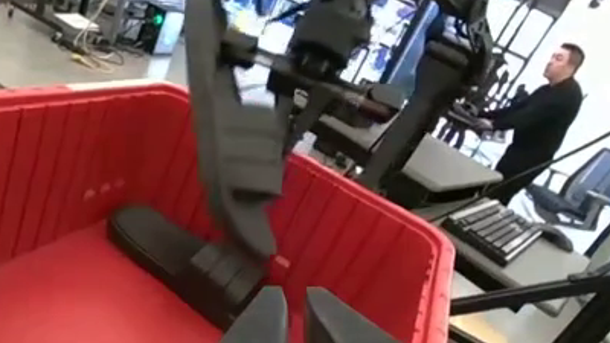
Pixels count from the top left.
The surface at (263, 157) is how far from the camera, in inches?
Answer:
The surface at (263, 157) sits 18.1 in from the camera.
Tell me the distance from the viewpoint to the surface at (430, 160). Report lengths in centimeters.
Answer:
The surface at (430, 160) sits 139.2 cm from the camera.
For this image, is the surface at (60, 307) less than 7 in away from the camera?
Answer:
no
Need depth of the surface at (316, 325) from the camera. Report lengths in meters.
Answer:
The surface at (316, 325) sits 0.091 m from the camera.
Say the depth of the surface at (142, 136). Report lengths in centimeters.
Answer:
The surface at (142, 136) sits 62.1 cm from the camera.
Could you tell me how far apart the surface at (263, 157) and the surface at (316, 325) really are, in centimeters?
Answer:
The direct distance between the surface at (263, 157) and the surface at (316, 325) works out to 37.3 cm.
